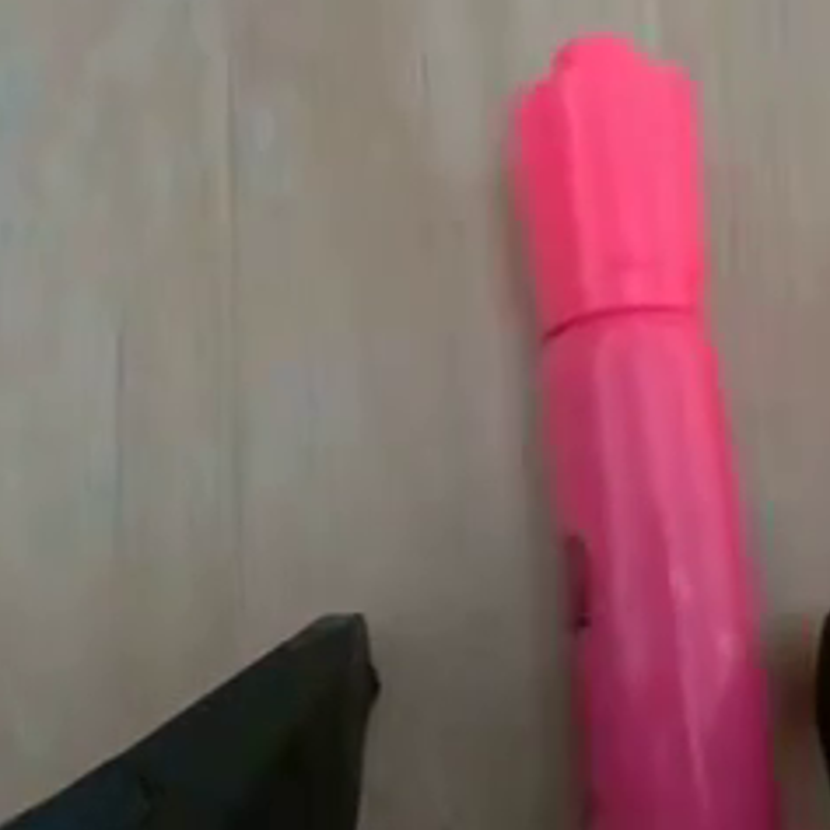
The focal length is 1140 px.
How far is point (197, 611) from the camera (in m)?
0.12
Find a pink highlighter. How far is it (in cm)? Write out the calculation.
Position in the image: (660, 635)
Edge pixels: (567, 579), (744, 557)
Size in pixels = sqrt((744 - 567)^2 + (579 - 557)^2) = 178 px
True size ≈ 1.6 cm
Depth = focal length * true size / size in pixels = 1140 * 1.6 / 178 = 10.2 cm
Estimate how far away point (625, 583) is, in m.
0.10
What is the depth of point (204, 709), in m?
0.08
